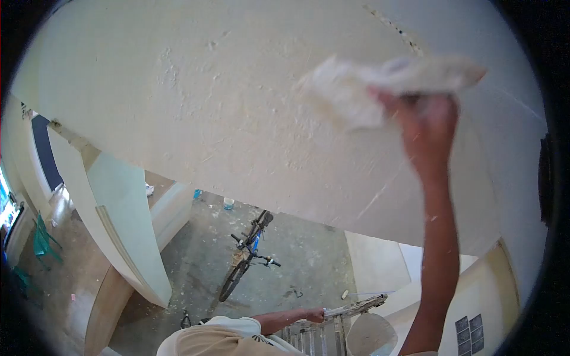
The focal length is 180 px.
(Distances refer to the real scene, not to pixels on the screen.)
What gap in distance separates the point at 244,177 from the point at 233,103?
5.07 inches

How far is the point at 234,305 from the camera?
1.871 meters

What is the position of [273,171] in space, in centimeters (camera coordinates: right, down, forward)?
(-0.2, -1.3, 30.4)

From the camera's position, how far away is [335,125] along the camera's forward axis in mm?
245

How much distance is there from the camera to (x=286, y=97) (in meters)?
0.229

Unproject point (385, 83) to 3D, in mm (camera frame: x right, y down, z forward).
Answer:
(96, -83, 120)

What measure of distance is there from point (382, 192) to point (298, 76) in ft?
0.904

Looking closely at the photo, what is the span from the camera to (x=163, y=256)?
6.630 ft

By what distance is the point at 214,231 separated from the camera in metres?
2.636

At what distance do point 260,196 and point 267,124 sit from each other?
140mm

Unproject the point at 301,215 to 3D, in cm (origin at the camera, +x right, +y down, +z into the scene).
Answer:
(5.4, 7.3, 36.6)

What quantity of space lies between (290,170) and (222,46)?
8.65 inches

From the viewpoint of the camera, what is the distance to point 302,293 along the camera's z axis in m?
2.453

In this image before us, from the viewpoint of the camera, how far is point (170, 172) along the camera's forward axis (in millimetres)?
306

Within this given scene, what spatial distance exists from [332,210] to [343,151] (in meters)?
0.136

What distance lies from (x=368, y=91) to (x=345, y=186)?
0.212 m

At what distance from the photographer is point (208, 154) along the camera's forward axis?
28.3 cm

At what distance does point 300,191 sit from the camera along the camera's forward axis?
0.329 metres
